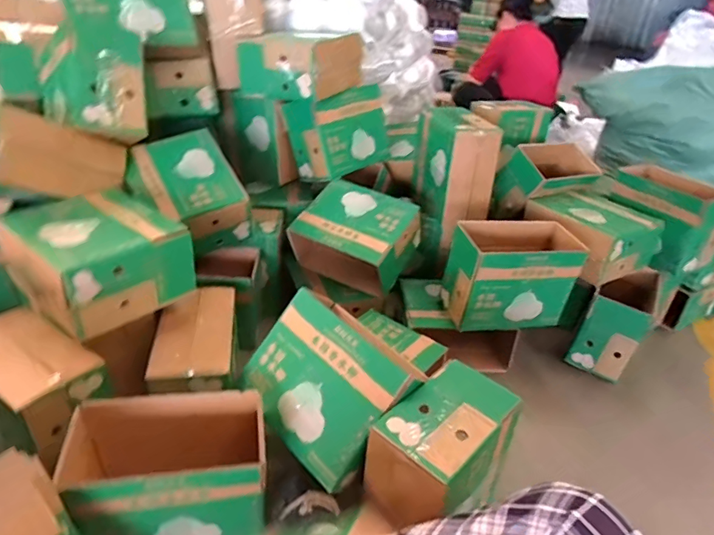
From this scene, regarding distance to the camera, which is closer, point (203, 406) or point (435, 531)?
point (435, 531)

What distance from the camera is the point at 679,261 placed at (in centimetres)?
128.8

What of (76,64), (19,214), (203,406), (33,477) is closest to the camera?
(33,477)

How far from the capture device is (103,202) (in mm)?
925

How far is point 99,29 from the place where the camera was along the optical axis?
38.70 inches

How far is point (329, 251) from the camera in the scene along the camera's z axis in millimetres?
1181

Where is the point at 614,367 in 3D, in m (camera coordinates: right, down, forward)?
(0.642, 0.250, 1.177)

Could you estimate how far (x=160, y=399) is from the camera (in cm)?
75.1

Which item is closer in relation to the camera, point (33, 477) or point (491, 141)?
point (33, 477)

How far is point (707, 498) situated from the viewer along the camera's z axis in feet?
3.24

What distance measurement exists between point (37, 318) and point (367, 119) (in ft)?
2.96

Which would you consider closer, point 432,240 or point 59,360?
point 59,360

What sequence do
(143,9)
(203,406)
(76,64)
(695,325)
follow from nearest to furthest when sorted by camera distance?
(203,406)
(76,64)
(143,9)
(695,325)

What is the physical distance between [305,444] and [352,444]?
0.08m

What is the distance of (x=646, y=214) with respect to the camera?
1268 mm

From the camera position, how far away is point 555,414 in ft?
3.81

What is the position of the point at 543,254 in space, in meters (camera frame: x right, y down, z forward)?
(0.414, -0.029, 1.053)

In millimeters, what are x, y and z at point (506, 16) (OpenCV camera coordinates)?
(742, -1249, 2354)

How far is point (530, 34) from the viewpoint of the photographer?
2335 millimetres

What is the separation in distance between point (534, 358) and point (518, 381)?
0.08 metres

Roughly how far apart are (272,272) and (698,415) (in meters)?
1.10

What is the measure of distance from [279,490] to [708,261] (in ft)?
4.21

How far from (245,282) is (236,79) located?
571mm
